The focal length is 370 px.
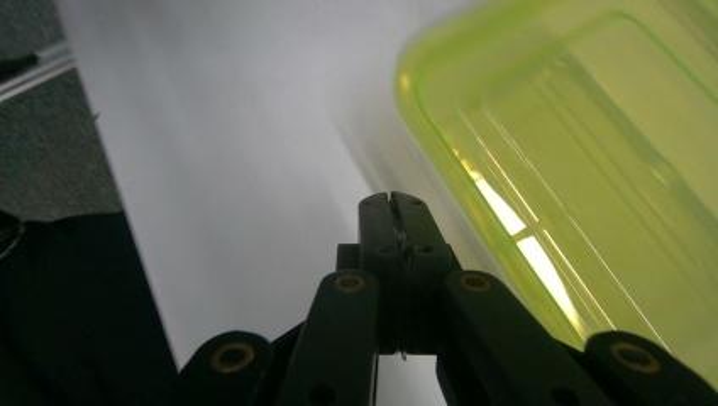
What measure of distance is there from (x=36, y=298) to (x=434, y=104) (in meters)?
0.282

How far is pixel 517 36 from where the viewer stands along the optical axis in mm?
175

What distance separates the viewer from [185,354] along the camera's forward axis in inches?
5.87

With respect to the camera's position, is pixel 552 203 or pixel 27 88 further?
pixel 27 88

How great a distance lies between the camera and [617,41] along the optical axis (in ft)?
0.560

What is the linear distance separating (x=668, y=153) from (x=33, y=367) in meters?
0.366

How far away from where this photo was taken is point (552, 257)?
149 mm

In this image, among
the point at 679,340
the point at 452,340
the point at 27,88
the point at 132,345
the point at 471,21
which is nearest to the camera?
the point at 452,340

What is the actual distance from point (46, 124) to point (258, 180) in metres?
1.078

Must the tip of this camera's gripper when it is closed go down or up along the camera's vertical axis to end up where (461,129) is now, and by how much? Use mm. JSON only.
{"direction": "up", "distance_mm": 39}

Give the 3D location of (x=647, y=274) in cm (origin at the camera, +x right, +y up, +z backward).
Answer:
(11.5, -2.9, -14.6)

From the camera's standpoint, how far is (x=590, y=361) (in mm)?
57

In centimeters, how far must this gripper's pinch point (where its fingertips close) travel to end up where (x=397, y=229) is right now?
2.0

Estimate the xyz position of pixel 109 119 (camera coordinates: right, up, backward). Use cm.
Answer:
(-12.0, 4.0, -17.7)

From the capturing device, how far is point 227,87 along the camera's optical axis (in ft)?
0.581

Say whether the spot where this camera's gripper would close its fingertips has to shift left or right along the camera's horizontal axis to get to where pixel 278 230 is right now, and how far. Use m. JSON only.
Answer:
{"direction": "left", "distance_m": 0.043}

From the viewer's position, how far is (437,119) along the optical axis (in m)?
0.167

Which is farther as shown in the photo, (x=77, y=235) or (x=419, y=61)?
(x=77, y=235)

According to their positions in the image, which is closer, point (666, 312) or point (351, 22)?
point (666, 312)

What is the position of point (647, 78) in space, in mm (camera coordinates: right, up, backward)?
(131, 56, -165)

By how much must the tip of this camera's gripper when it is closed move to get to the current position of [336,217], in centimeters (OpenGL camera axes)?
(-1.8, 0.0, -4.7)

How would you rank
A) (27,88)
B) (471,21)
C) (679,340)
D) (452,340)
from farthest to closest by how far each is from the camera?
(27,88)
(471,21)
(679,340)
(452,340)

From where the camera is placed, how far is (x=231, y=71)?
179 millimetres

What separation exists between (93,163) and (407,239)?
3.455 ft

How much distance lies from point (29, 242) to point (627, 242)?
36.3 cm

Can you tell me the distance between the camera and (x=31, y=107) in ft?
3.065

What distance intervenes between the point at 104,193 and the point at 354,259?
1001 mm
